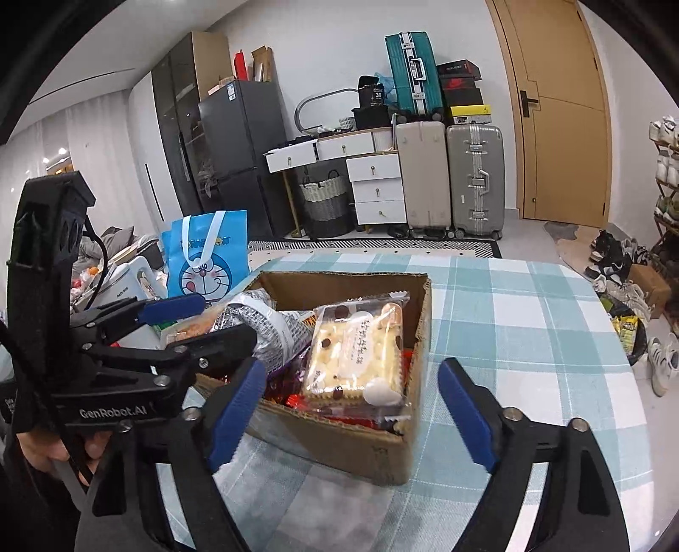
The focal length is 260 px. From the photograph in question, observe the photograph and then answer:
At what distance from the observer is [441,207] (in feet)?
5.13

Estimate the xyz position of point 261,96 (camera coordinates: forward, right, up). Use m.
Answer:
(1.636, -0.764, 1.661)

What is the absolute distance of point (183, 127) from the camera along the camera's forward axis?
181.0cm

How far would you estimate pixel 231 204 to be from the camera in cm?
208.9

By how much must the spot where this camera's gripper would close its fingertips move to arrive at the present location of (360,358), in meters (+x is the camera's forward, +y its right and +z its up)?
(0.022, 0.004, -0.002)

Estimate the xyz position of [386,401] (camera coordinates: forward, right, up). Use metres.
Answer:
(0.131, 0.019, -0.058)

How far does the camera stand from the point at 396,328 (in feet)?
0.53

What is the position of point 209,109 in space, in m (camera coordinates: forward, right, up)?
(1.567, -1.215, 1.572)

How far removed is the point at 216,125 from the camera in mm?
1647

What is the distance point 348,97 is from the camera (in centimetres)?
164.4

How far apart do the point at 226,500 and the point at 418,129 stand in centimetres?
173.2

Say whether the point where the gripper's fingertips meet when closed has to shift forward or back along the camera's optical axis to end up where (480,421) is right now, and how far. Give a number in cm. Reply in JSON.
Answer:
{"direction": "back", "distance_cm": 5.9}

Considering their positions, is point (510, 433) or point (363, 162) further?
point (363, 162)

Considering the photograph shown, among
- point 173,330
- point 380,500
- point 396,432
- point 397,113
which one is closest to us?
point 396,432

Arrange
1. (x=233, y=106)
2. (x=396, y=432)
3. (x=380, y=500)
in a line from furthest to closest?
(x=233, y=106) > (x=380, y=500) > (x=396, y=432)

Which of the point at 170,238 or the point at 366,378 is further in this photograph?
the point at 170,238

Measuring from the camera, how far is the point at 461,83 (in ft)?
3.77

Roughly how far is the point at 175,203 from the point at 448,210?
113.67 inches

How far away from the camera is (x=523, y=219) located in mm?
1801

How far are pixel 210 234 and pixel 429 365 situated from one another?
0.54 m

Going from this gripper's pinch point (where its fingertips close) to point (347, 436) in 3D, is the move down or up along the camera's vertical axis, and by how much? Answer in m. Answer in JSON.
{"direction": "down", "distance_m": 0.042}

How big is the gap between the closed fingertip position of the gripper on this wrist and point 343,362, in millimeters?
26

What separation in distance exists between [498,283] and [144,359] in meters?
0.45

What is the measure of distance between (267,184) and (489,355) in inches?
82.00

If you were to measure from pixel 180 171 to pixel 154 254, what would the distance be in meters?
1.36

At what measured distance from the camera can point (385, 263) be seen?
0.50 metres
